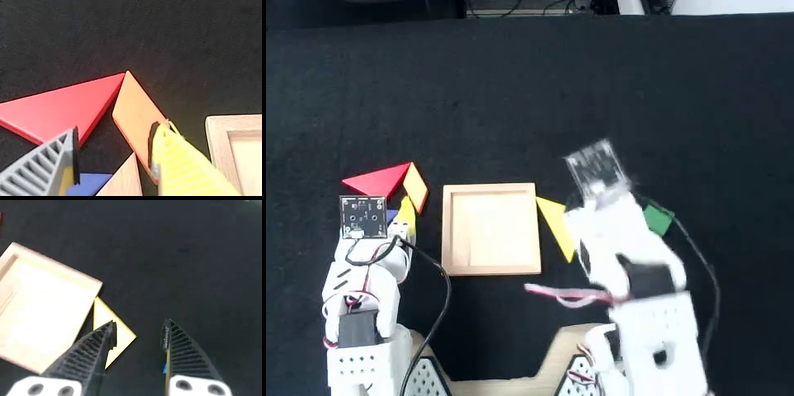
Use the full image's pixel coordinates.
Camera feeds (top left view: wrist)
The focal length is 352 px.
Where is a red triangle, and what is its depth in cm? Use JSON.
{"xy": [54, 111], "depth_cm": 20.9}
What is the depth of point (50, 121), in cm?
20.5
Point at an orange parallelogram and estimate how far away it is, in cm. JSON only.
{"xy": [137, 111], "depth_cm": 20.6}
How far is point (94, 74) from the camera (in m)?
0.235
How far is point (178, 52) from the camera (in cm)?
24.1
